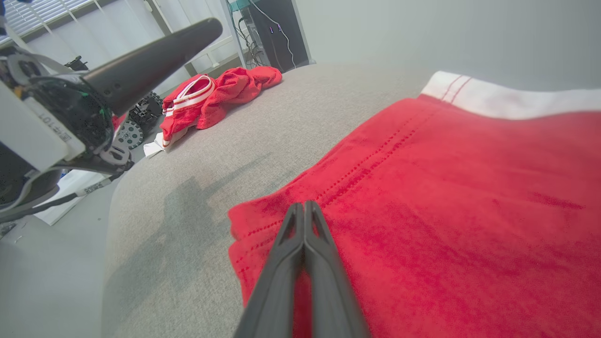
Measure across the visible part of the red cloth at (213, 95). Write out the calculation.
True size: about 21.9 cm
Endpoints: (163, 121), (270, 67)
Size in pixels = sqrt((270 - 163)^2 + (121 - 67)^2) = 120 px
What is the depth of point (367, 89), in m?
0.290
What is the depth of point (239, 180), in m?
0.232
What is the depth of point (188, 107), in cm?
37.3
